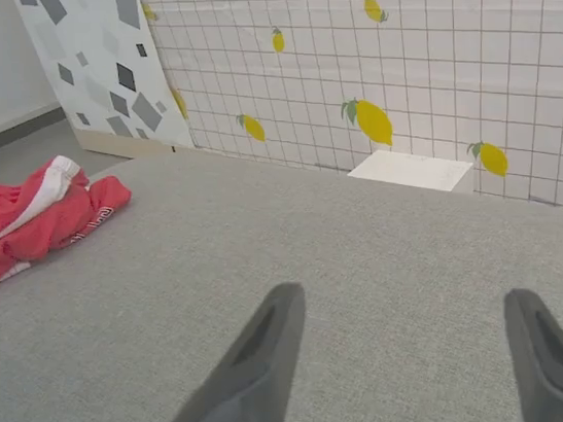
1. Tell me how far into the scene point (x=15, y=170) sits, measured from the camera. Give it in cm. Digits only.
184.2
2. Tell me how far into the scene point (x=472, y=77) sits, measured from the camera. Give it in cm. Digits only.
86.2
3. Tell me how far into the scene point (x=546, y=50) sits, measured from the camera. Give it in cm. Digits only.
76.3
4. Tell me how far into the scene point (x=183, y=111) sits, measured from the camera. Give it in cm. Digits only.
140.9
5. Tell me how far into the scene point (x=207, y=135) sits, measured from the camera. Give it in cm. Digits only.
139.8
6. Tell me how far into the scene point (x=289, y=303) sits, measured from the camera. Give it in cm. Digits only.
10.3
